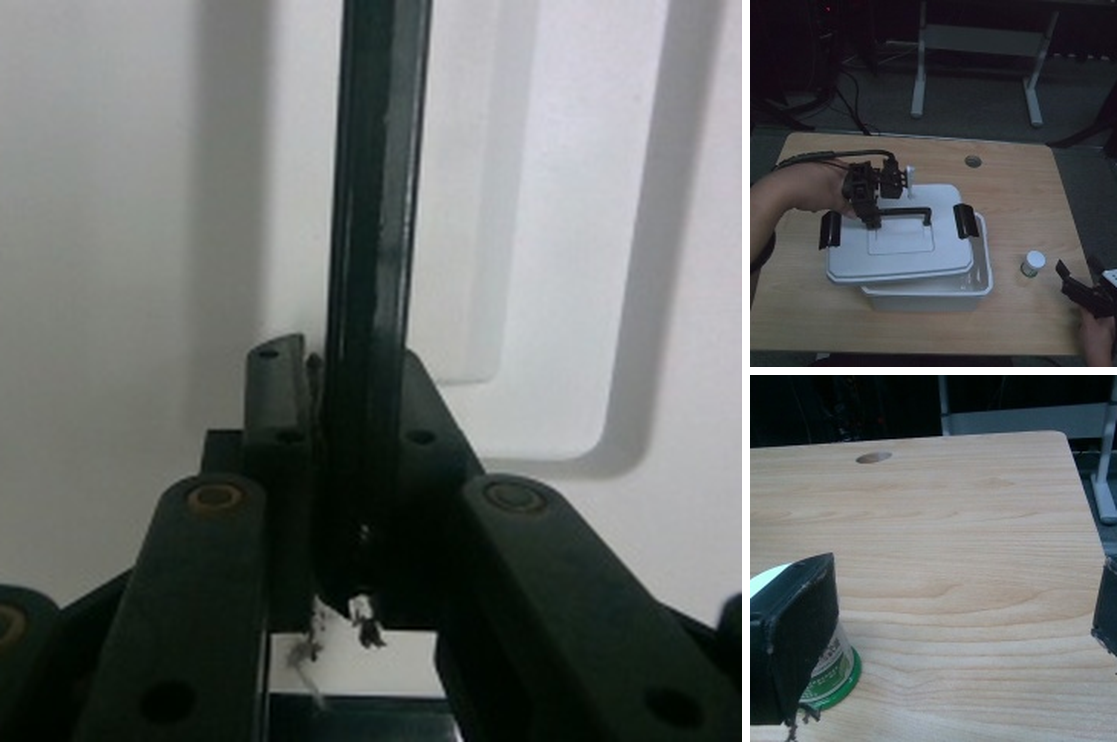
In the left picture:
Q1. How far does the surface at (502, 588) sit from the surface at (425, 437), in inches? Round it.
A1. Approx. 1in.

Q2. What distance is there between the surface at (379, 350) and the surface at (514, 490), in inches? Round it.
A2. Approx. 1in.

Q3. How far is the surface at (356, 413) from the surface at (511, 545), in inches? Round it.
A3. Approx. 1in.

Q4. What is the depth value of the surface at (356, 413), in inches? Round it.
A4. Approx. 3in.

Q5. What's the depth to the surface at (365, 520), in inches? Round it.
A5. Approx. 3in.

